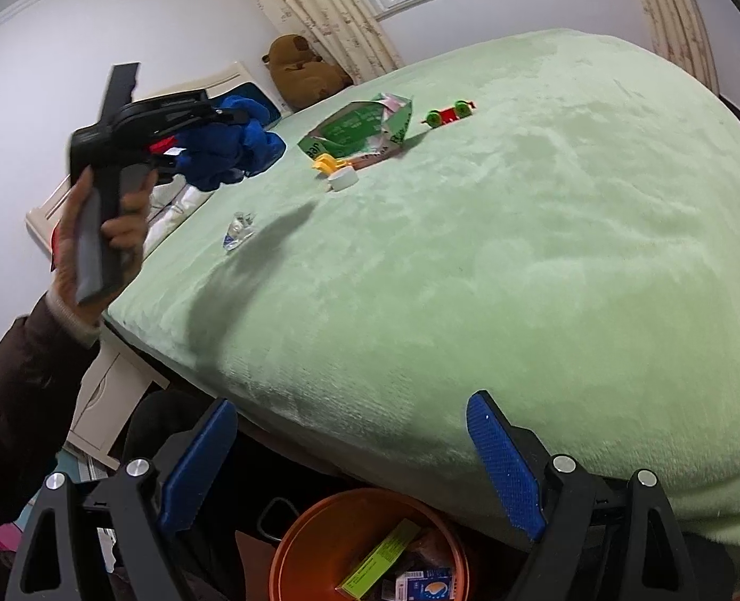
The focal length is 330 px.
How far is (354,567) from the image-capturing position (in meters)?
0.35

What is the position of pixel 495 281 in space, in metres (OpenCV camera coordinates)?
(0.060, -0.010, 0.149)

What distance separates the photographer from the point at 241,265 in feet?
1.10

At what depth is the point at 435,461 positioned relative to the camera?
13.8 cm

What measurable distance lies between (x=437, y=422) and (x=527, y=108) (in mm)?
350

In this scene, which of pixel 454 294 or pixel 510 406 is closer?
pixel 510 406

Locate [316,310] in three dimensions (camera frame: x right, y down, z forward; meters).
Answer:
(-0.034, 0.007, 0.207)

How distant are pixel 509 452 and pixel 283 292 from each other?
0.20 metres

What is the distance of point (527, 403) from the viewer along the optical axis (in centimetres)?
10.7

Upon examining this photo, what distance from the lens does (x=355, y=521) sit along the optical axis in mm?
360

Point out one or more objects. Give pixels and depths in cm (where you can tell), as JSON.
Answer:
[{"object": "orange bin", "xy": [295, 545]}, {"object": "white cap", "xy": [343, 178], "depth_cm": 34.7}, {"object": "torn green-and-pink packet", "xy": [364, 130], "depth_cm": 39.5}, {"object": "clear wrapper", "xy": [239, 228]}, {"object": "small red-and-green toy", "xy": [449, 114], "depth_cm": 35.9}]

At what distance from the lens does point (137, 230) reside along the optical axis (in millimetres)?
197

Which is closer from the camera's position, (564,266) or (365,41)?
(564,266)

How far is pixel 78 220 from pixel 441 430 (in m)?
0.25

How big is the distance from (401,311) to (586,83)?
416 millimetres

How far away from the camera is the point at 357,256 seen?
22.5 cm

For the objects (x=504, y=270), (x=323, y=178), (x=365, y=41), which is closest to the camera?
(x=504, y=270)

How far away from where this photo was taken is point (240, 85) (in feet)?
6.04
